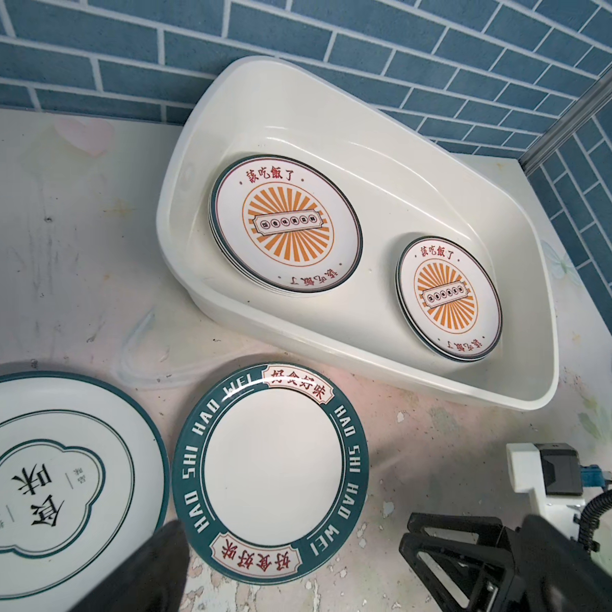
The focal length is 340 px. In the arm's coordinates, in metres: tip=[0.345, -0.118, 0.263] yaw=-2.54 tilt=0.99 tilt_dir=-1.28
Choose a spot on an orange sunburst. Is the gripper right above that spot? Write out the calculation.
Orange sunburst: at (299, 247)
Going straight down, the gripper lands at: (227, 522)
Error right in the picture ≈ 0.038 m
Error up in the picture ≈ 0.270 m
Picture right, in the arm's axes = (cos(yaw), sin(yaw)) = (cos(-2.54), sin(-2.54)) = (-0.824, -0.566)
Picture up, in the arm's axes = (-sin(yaw), cos(yaw)) = (0.566, -0.824)
Move = error right · picture right + error up · picture up = 0.038 · (-0.824, -0.566) + 0.270 · (0.566, -0.824) = (0.122, -0.244) m
Goal = tip + move = (0.345, -0.118) + (0.122, -0.244) = (0.467, -0.362) m
Length of the move = √(0.122² + (-0.244)²) = 0.273 m
Lined up (within 0.02 m)? 0.273 ≥ 0.02, so no
